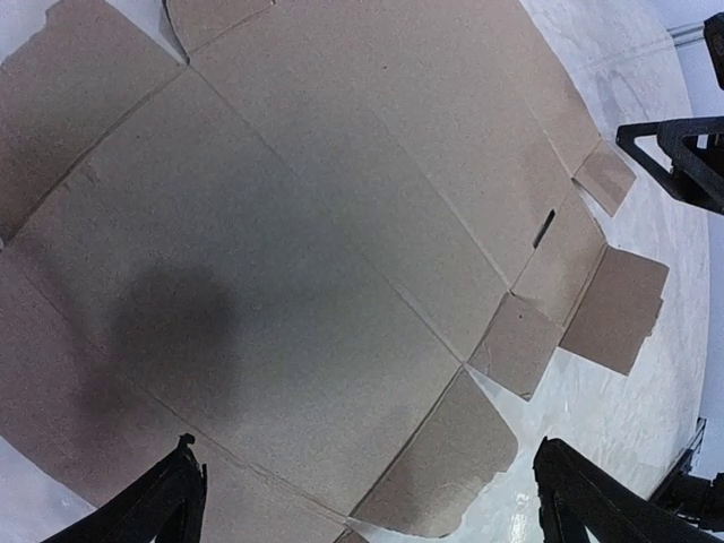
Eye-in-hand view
- I want to know how far pixel <199, 462> is from the camera. Use metres. Roughly is fine. Digits only.
= 0.13
- Which is farther out, pixel <382, 438> or pixel <57, 451>?
= pixel <382, 438>
- how far pixel <57, 451> from pixel <551, 85>
Use metres. Roughly is fine. Digits only.
= 0.33
- What is the depth value of pixel <639, 303>? Use metres. Roughly is fine. Digits only.
= 0.20
- Need the farther of pixel <514, 353> and pixel <146, 48> from the camera.
= pixel <514, 353>
- From the camera, how far is pixel <551, 85>? Use metres. Roughly is fine. Digits only.
= 0.23
- Not the pixel distance, the real one: how far is pixel <199, 462> from pixel <514, 353>? Use metres. Roughly is fine. Digits only.
= 0.15
